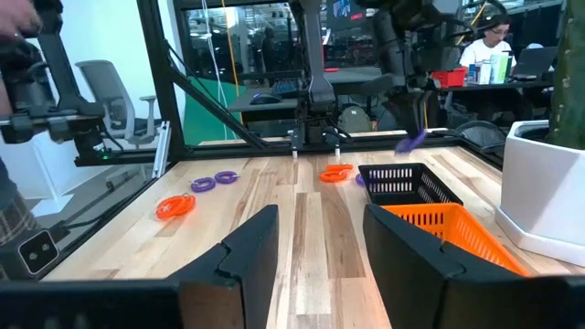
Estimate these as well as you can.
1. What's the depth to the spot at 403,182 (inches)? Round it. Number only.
20
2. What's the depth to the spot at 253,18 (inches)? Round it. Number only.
146
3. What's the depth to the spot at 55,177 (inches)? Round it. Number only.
108
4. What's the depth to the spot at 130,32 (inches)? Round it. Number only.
127
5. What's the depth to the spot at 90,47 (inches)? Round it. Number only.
116
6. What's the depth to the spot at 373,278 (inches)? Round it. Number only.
13
